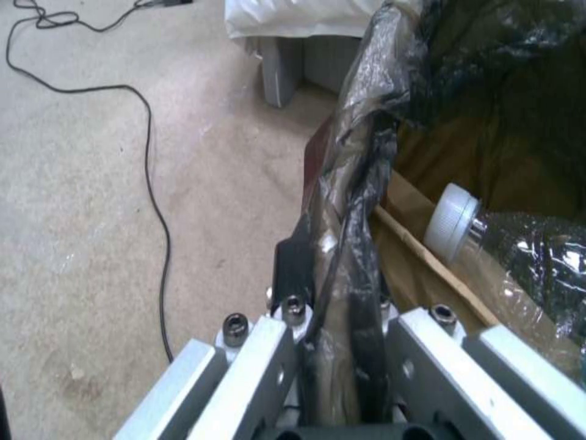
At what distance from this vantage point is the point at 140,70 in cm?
94.9

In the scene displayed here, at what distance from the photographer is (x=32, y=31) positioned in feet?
3.533

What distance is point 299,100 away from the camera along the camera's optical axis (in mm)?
859

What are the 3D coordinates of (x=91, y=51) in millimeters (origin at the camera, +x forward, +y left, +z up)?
(1010, 688, 433)

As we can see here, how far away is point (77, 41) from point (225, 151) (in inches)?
29.41

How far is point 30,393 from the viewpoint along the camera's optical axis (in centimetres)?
45.9

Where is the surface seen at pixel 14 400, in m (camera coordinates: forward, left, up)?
(0.453, 0.427, -0.208)

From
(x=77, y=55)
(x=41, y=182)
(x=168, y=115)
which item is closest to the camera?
(x=41, y=182)

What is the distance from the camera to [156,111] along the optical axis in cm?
83.6

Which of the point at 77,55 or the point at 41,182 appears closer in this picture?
the point at 41,182

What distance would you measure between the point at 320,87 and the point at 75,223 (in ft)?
2.223

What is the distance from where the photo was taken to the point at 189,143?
0.765 m

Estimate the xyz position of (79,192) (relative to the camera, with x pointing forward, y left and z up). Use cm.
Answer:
(67.1, 48.6, 4.7)

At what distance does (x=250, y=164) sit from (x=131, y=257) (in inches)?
11.93

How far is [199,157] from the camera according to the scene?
0.738 metres

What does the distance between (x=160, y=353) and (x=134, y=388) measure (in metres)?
0.053

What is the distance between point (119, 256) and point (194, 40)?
0.709 metres

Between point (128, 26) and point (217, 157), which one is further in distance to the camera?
point (128, 26)

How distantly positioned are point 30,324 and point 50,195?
25.0cm

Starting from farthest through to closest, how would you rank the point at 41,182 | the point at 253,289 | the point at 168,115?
the point at 168,115, the point at 41,182, the point at 253,289

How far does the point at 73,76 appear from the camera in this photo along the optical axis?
92.5 centimetres

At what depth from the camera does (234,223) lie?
2.086ft

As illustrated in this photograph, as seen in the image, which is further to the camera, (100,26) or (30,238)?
(100,26)
